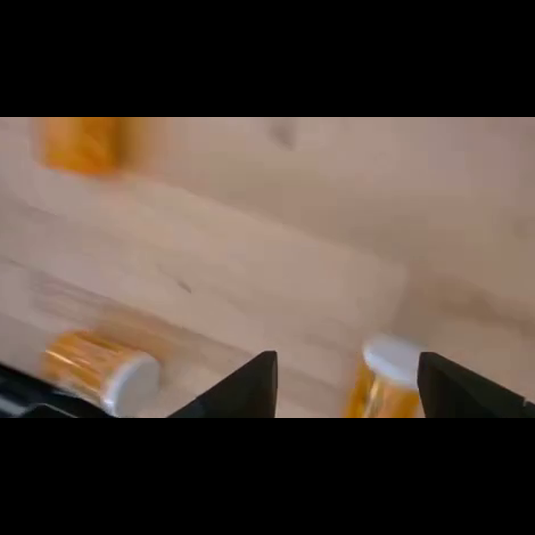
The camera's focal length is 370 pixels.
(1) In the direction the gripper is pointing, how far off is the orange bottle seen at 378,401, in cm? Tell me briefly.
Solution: Roughly 8.7 cm.
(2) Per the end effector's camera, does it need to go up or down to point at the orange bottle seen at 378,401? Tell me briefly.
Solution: Looks like down.
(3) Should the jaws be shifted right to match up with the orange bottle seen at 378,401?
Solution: yes
